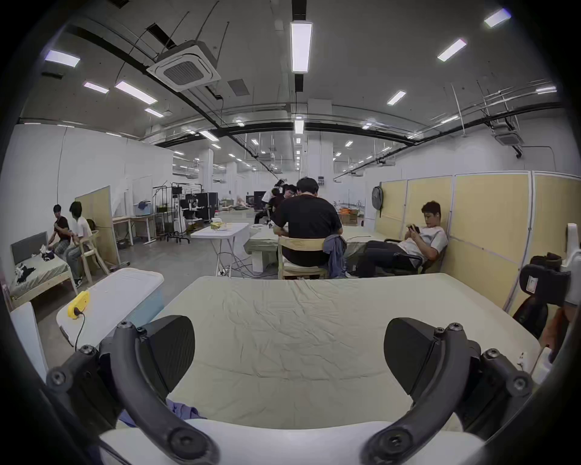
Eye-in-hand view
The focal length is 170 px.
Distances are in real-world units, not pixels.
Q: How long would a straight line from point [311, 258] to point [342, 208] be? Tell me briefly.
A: ~6.02 m
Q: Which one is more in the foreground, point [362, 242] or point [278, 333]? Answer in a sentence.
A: Point [278, 333] is the nearer one.
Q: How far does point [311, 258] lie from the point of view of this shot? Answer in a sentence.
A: Point [311, 258] sits about 1.40 m away.
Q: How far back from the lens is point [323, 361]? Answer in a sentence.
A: The camera is 0.49 m from point [323, 361].
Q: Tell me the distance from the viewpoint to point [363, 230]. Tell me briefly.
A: Roughly 2.83 m from the viewpoint.
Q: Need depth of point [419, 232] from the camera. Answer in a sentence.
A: Point [419, 232] sits about 1.48 m away.
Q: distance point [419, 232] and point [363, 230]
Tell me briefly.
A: Roughly 1.36 m.
